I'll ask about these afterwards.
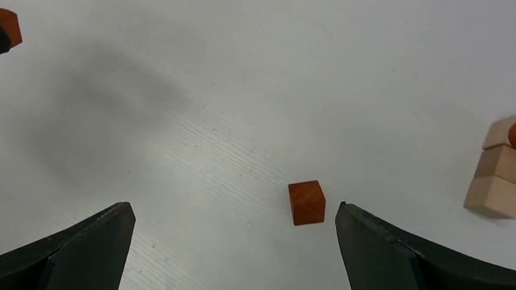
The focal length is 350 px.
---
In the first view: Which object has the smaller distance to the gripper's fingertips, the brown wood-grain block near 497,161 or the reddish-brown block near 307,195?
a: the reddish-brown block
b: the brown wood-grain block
a: the reddish-brown block
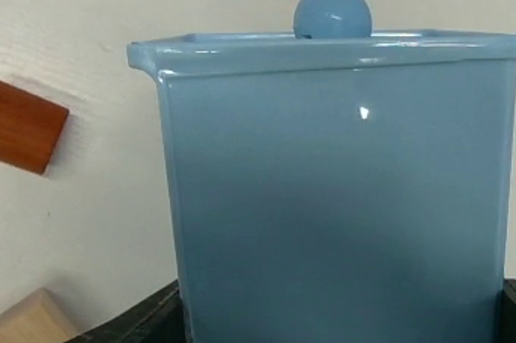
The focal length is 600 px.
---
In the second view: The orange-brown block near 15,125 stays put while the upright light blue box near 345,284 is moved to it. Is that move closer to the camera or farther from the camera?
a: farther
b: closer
a: farther
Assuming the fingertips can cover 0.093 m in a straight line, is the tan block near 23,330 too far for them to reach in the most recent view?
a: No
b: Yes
b: Yes
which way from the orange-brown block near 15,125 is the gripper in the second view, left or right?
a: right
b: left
a: right
